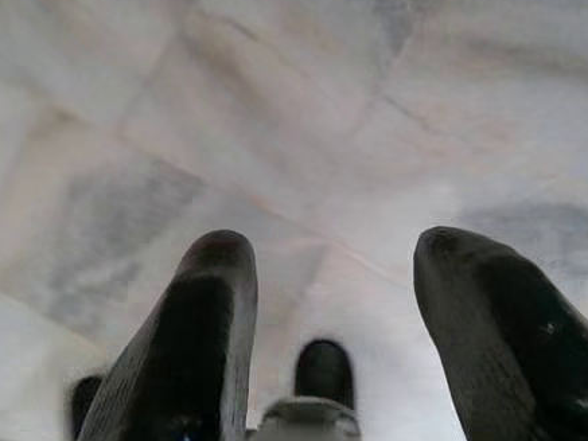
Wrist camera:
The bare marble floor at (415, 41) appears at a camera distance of 67.5 cm.
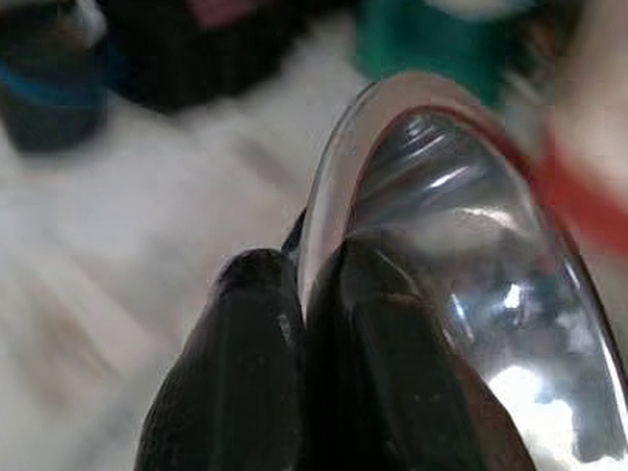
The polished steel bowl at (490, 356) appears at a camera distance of 19.6 cm.
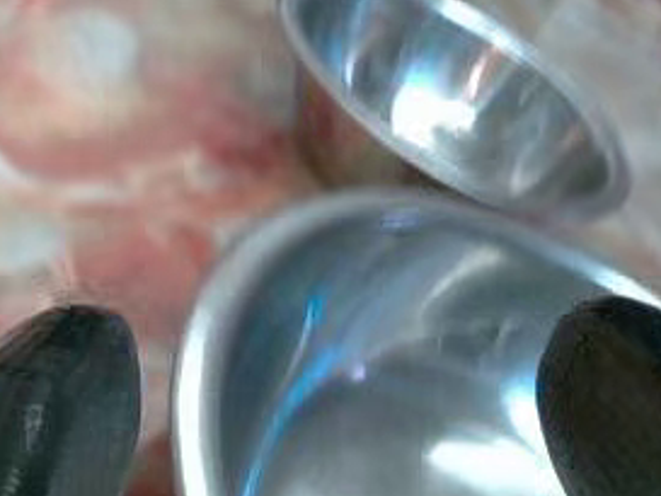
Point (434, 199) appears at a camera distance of 22.4 cm.
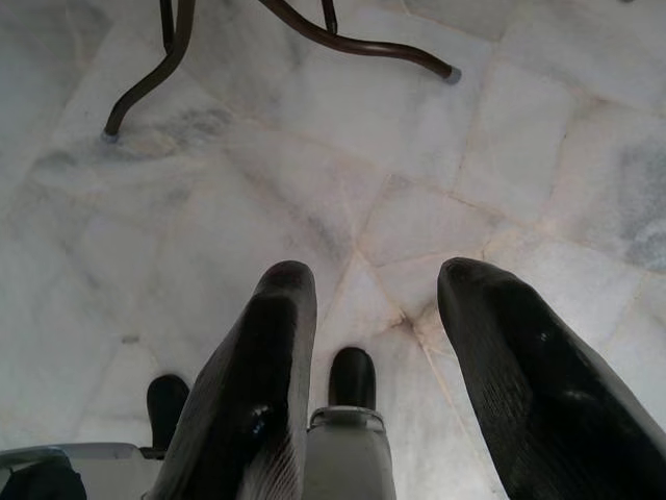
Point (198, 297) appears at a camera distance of 70.0 cm.
